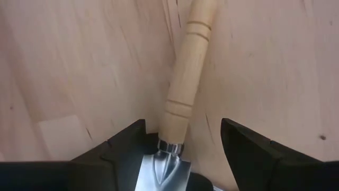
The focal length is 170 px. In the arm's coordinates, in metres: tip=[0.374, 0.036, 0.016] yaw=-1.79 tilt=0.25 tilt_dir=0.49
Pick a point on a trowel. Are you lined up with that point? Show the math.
Trowel: at (183, 95)
Where the gripper would land: (184, 125)
Error right in the picture ≈ -0.001 m
Error up in the picture ≈ 0.019 m
Picture right, in the arm's axes = (cos(yaw), sin(yaw)) = (cos(-1.79), sin(-1.79)) = (-0.217, -0.976)
Picture up, in the arm's axes = (-sin(yaw), cos(yaw)) = (0.976, -0.217)
Move = error right * picture right + error up * picture up = -0.001 * (-0.217, -0.976) + 0.019 * (0.976, -0.217) = (0.019, -0.003) m
Goal = tip + move = (0.374, 0.036) + (0.019, -0.003) = (0.393, 0.033) m
Distance to move = sqrt(0.019^2 + (-0.003)^2) = 0.019 m
Lined up (within 0.02 m)? 0.019 < 0.02, so yes
